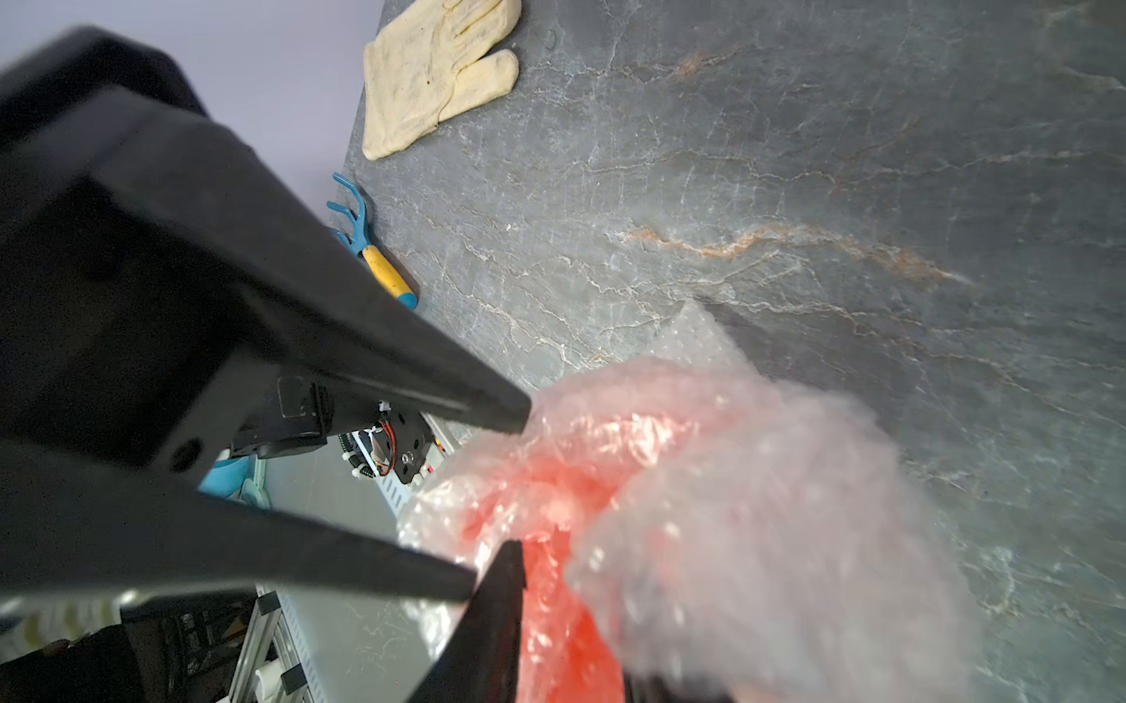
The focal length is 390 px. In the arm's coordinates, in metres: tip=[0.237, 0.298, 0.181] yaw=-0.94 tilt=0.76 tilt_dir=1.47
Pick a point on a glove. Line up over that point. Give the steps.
Glove: at (434, 72)
Going straight down, the gripper lands at: (733, 439)
Error right in the picture ≈ -0.270 m
Error up in the picture ≈ 0.299 m
Picture right, in the arm's axes = (cos(yaw), sin(yaw)) = (cos(-0.94), sin(-0.94)) = (0.590, -0.808)
Picture up, in the arm's axes = (-sin(yaw), cos(yaw)) = (0.808, 0.590)
Move = error right × picture right + error up × picture up = -0.270 × (0.590, -0.808) + 0.299 × (0.808, 0.590) = (0.082, 0.395) m
Goal = tip + move = (0.237, 0.298) + (0.082, 0.395) = (0.319, 0.693) m
Distance to move = √(0.082² + 0.395²) = 0.403 m
Lined up before moving (within 0.02 m)? 0.403 ≥ 0.02, so no
